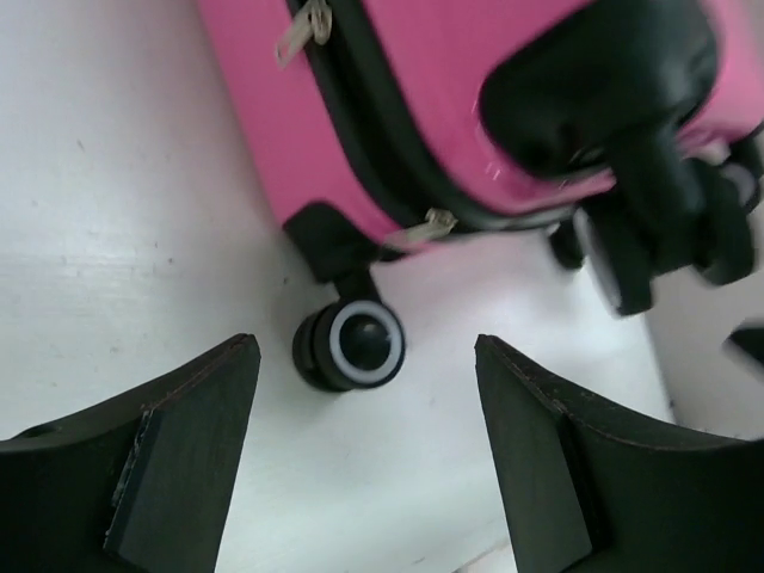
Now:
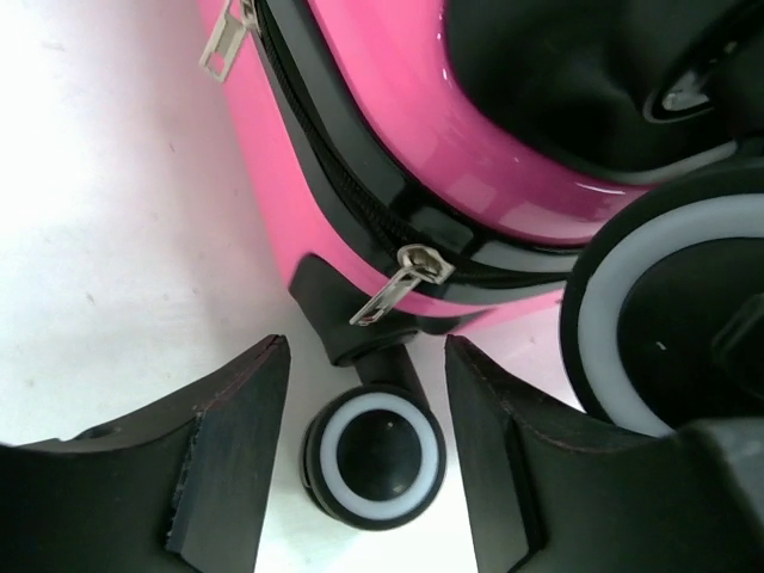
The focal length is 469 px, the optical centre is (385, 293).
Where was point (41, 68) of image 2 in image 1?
out of view
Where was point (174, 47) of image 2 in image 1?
out of view
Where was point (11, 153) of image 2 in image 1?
out of view
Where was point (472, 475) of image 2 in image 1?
on the gripper
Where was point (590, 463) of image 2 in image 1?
on the gripper
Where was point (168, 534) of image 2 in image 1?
on the gripper
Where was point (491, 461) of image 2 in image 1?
on the gripper
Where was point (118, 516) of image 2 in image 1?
on the gripper
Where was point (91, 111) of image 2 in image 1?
out of view
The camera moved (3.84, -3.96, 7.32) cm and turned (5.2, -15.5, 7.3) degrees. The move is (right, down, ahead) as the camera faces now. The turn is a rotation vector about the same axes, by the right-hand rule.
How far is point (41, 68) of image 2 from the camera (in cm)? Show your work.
Same point in image 1: out of view, so can't triangulate
Depth by eye ~ 23.6 cm
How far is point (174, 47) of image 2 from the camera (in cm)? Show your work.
Same point in image 1: out of view, so can't triangulate
Depth by eye ~ 27.3 cm
